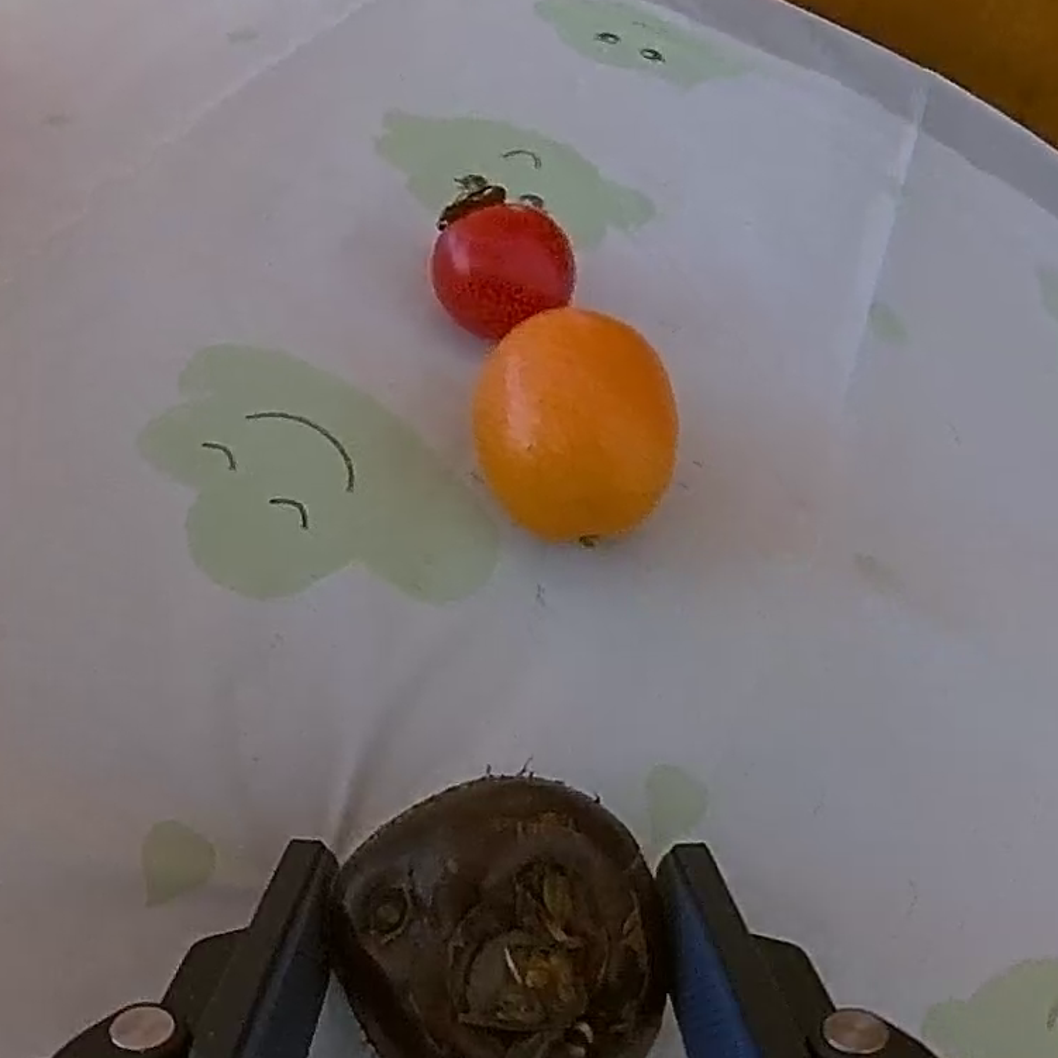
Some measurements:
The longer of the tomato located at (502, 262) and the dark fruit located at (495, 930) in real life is the dark fruit.
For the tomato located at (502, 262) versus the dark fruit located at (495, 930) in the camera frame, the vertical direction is up.
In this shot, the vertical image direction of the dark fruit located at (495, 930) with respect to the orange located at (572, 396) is down.
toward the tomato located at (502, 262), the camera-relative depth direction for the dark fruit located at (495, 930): farther
